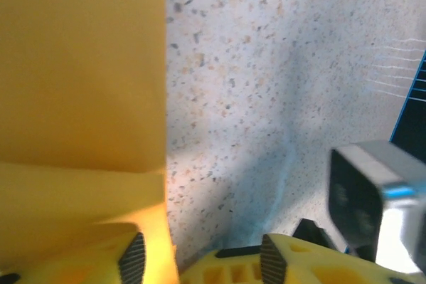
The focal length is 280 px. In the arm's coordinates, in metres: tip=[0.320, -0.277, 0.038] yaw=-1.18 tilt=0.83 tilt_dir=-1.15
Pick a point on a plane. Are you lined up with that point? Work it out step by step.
Plane: at (63, 102)
Where the gripper would land if it went straight down: (170, 224)
Error right in the image ≈ -0.025 m
Error up in the image ≈ 0.052 m
Image right, in the arm's axes = (cos(yaw), sin(yaw)) = (cos(-1.18), sin(-1.18)) = (0.381, -0.925)
Image up, in the arm's axes = (-sin(yaw), cos(yaw)) = (0.925, 0.381)
Move = error right × image right + error up × image up = -0.025 × (0.381, -0.925) + 0.052 × (0.925, 0.381) = (0.039, 0.043) m
Target = tip + move = (0.320, -0.277) + (0.039, 0.043) = (0.359, -0.234) m
Distance to move = √(0.039² + 0.043²) = 0.058 m
Lined up (within 0.02 m)? 0.058 ≥ 0.02, so no
